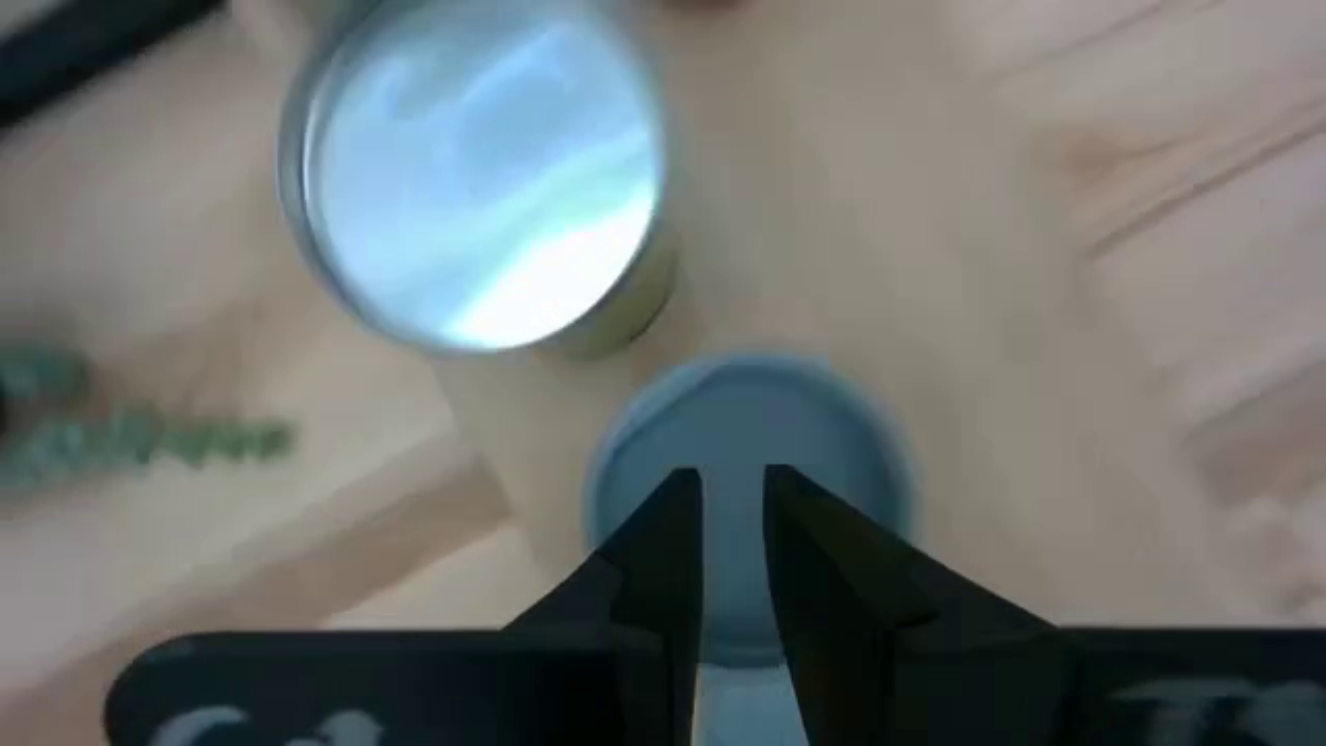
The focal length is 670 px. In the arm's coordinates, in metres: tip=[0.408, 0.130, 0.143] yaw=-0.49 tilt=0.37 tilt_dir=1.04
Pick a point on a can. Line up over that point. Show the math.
Can: pixel (471, 158)
Going straight down, the gripper lands at: (692, 439)
Offset right in the picture ≈ -0.044 m
Offset up in the picture ≈ 0.058 m
Picture right, in the arm's axes = (cos(yaw), sin(yaw)) = (cos(-0.49), sin(-0.49)) = (0.882, -0.471)
Picture up, in the arm's axes = (-sin(yaw), cos(yaw)) = (0.471, 0.882)
Move = offset right × picture right + offset up × picture up = -0.044 × (0.882, -0.471) + 0.058 × (0.471, 0.882) = (-0.011, 0.072) m
Target = tip + move = (0.408, 0.130) + (-0.011, 0.072) = (0.397, 0.202) m
Length of the move = √((-0.011)² + 0.072²) = 0.073 m
Lined up before moving (within 0.02 m)? 0.073 ≥ 0.02, so no
